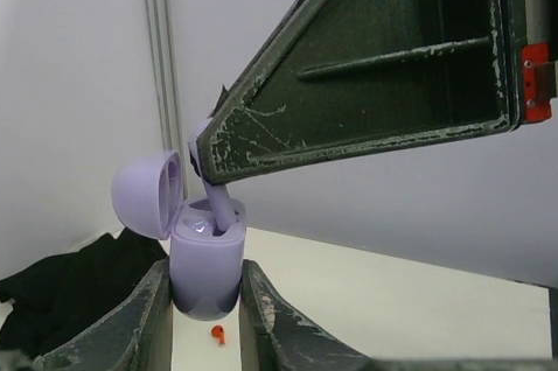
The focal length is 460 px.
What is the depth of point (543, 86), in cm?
11.4
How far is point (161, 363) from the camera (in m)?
0.106
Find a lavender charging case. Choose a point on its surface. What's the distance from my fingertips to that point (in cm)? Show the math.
Where the fingertips would meet: at (206, 270), depth: about 14.9 cm
Lavender charging case: at (151, 207), depth: about 11.8 cm
Forward = object depth - fingertip depth = 11.8 - 14.9 = -3.1 cm
Right of the fingertips: about -1.4 cm
Down from the fingertips: about -2.0 cm
Total distance = sqrt(forward^2 + right^2 + down^2) = sqrt((-3.1)^2 + (-1.4)^2 + (-2.0)^2) = 3.9 cm
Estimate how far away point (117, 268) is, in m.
0.589
